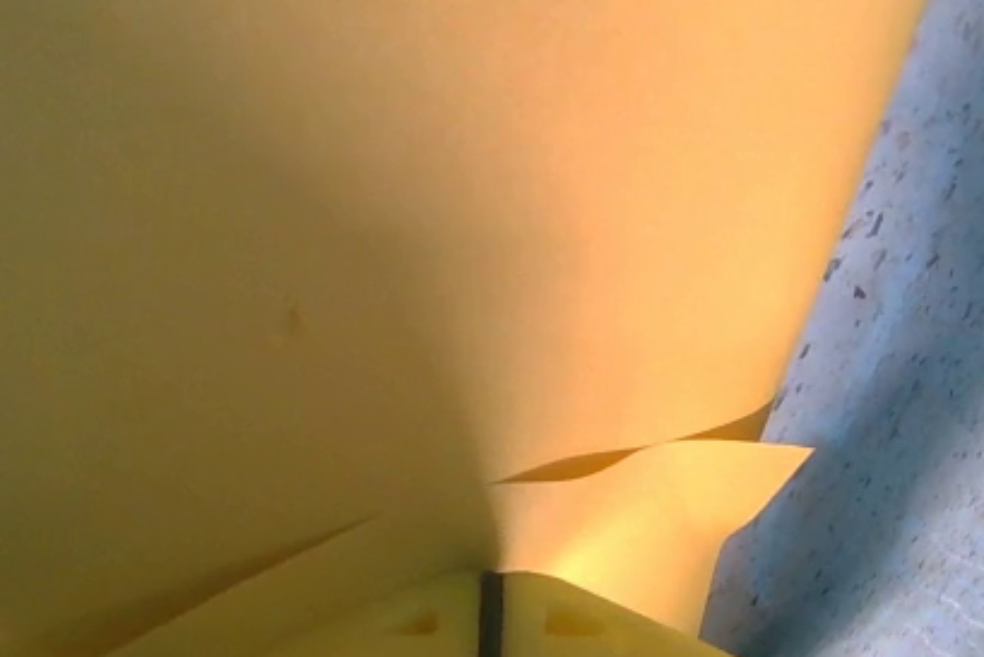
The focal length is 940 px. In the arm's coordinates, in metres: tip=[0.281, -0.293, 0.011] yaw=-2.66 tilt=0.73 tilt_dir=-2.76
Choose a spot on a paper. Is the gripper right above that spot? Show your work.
Paper: pixel (352, 99)
Where the gripper would land: (475, 607)
Error right in the image ≈ -0.010 m
Error up in the image ≈ 0.056 m
Image right, in the arm's axes = (cos(yaw), sin(yaw)) = (cos(-2.66), sin(-2.66)) = (-0.886, -0.463)
Image up, in the arm's axes = (-sin(yaw), cos(yaw)) = (0.463, -0.886)
Move = error right × image right + error up × image up = -0.010 × (-0.886, -0.463) + 0.056 × (0.463, -0.886) = (0.035, -0.045) m
New position = tip + move = (0.281, -0.293) + (0.035, -0.045) = (0.316, -0.338) m
Distance to move = √(0.035² + (-0.045)²) = 0.057 m
Lined up (within 0.02 m)? 0.057 ≥ 0.02, so no
